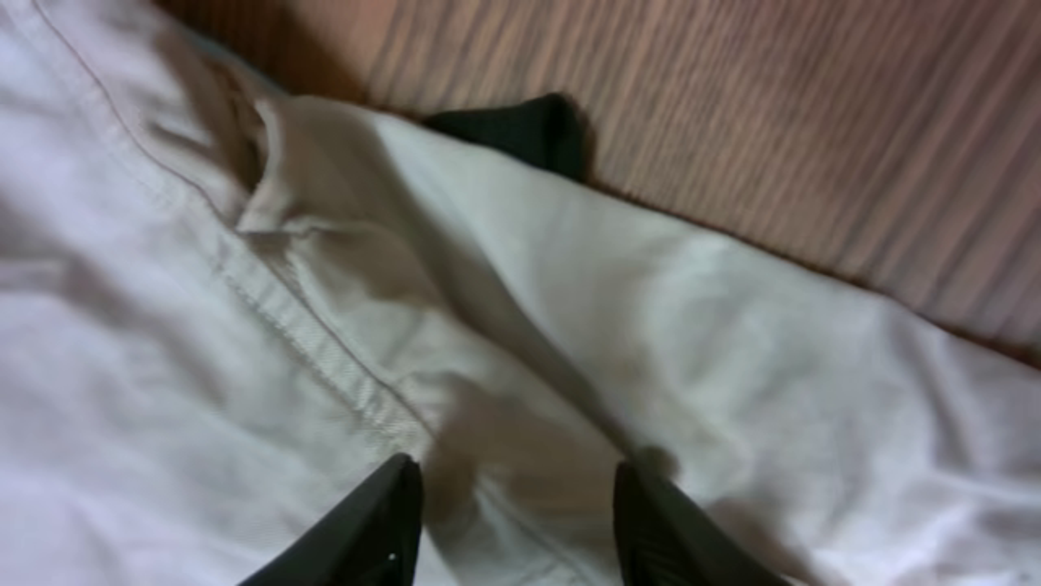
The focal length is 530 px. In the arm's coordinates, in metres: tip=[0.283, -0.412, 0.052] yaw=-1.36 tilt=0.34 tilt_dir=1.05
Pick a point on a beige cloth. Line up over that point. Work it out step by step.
Beige cloth: pixel (316, 293)
Going straight down, the gripper lands at: (519, 474)
Gap right in the image ≈ -0.041 m
Gap up in the image ≈ 0.032 m
Image right, in the arm's axes = (cos(yaw), sin(yaw)) = (cos(-1.36), sin(-1.36)) = (0.209, -0.978)
Image up, in the arm's axes = (-sin(yaw), cos(yaw)) = (0.978, 0.209)
Move = gap right × image right + gap up × image up = -0.041 × (0.209, -0.978) + 0.032 × (0.978, 0.209) = (0.023, 0.047) m
Goal = tip + move = (0.283, -0.412) + (0.023, 0.047) = (0.306, -0.365) m
Length of the move = √(0.023² + 0.047²) = 0.052 m
Lined up before moving (within 0.02 m)? 0.052 ≥ 0.02, so no
